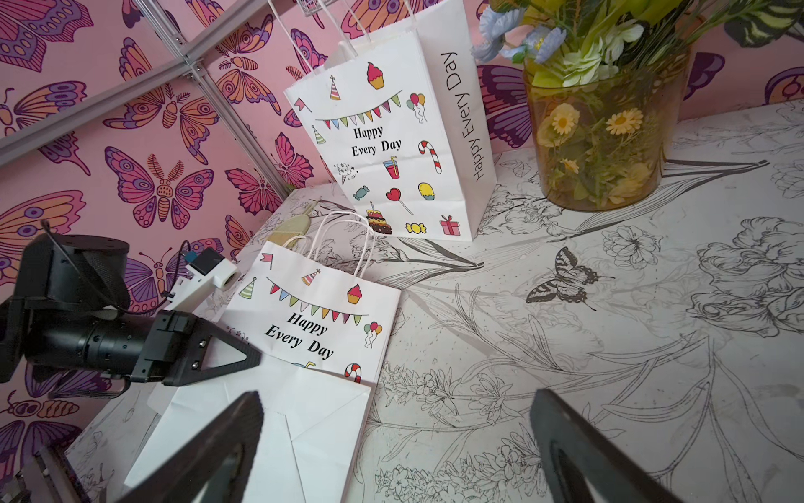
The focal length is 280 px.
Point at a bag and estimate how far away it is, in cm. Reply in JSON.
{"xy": [311, 313], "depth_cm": 37.6}
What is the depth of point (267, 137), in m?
0.828
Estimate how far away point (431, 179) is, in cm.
39.6
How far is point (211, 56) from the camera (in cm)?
70.4
